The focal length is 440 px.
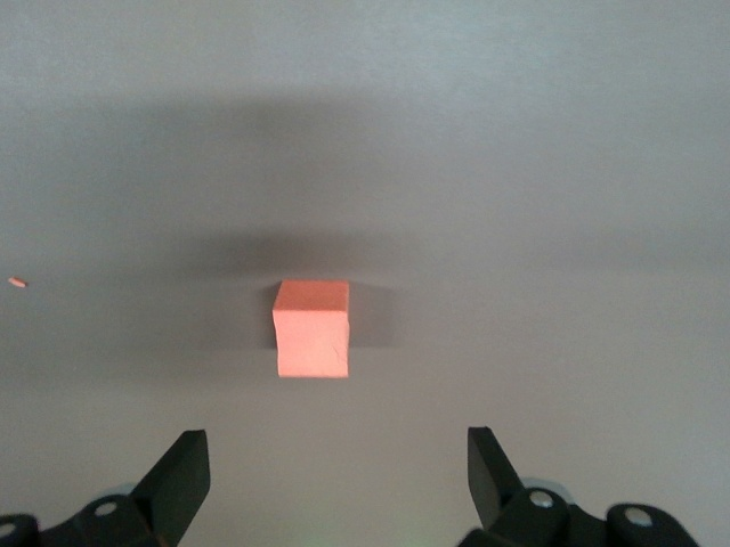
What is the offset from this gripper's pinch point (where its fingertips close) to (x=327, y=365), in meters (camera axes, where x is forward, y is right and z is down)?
(0.211, -0.023, 0.017)

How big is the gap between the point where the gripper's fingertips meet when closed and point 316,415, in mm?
325

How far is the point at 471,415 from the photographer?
472 millimetres

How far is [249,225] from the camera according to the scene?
1.281 ft

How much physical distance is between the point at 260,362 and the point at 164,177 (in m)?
0.198

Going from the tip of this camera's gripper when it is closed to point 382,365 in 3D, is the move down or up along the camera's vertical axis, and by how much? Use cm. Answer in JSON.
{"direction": "down", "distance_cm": 3.1}

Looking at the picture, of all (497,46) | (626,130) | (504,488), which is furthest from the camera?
(626,130)

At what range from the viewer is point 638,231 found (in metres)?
0.391

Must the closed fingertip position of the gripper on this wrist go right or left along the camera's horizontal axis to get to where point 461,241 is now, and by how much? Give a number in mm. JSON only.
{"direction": "right", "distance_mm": 94}

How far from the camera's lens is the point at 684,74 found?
1.118ft

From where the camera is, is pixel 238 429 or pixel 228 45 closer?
pixel 228 45

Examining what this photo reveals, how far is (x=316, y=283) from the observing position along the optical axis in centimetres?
40.9

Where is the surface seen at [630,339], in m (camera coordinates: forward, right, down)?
(0.435, 0.260, 0.063)

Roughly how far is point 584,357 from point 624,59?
0.272 meters

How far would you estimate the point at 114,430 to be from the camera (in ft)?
1.576

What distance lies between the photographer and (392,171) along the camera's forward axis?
37.1cm

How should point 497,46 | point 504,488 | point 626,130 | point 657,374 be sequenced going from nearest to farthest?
point 504,488 → point 497,46 → point 626,130 → point 657,374

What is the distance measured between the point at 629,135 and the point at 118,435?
584mm

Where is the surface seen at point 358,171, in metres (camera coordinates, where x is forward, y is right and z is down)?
(0.372, -0.008, -0.087)

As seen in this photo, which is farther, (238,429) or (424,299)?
(238,429)

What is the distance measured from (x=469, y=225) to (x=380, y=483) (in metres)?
0.321

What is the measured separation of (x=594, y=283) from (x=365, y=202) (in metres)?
0.228

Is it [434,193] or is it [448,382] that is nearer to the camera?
[434,193]

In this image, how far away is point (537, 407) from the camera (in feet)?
1.536

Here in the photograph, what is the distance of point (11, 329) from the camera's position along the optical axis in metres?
0.431

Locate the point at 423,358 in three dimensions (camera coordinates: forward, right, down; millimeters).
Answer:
(444, 56, 84)

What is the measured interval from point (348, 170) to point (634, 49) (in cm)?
23.9
